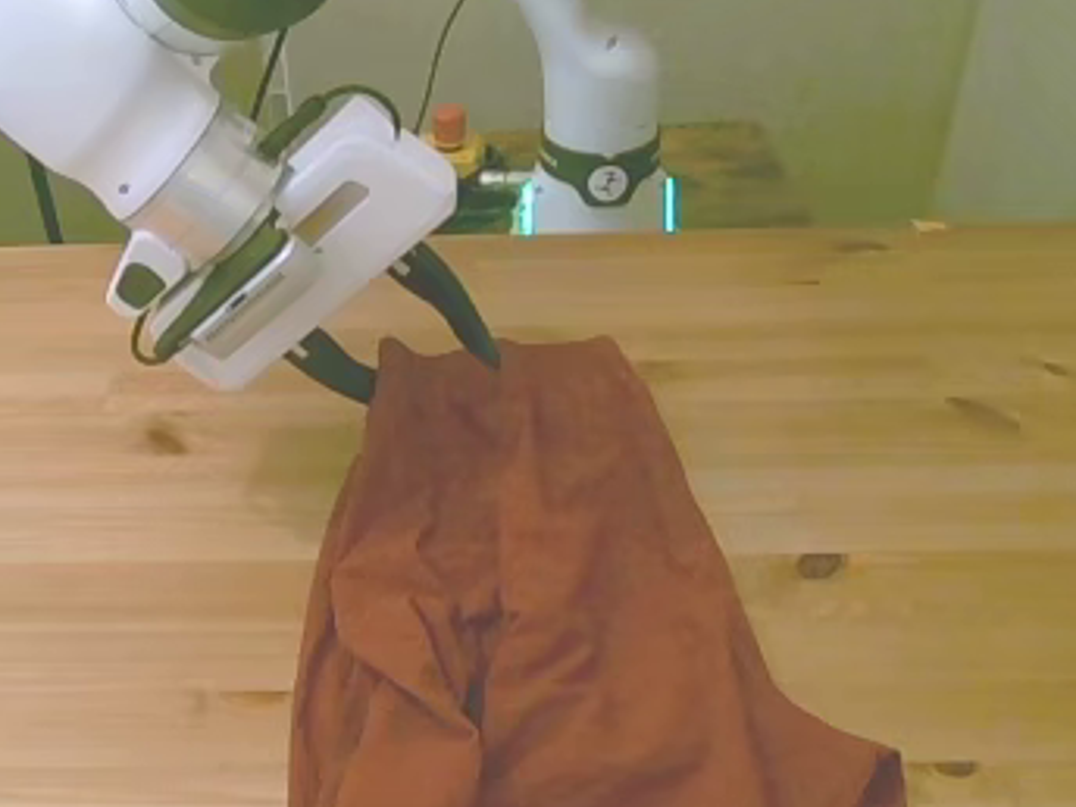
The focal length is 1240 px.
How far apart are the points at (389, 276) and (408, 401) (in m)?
0.109
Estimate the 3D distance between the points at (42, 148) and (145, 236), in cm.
6.9
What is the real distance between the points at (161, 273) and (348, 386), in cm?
13.8
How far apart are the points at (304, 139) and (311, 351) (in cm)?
13.8
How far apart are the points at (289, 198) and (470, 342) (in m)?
0.139
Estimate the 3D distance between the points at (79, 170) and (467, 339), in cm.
23.5
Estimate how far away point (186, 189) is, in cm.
63.1
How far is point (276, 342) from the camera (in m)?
0.719
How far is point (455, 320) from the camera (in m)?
0.709
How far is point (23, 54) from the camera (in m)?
0.594
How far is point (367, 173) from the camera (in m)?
0.645
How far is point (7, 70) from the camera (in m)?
0.596
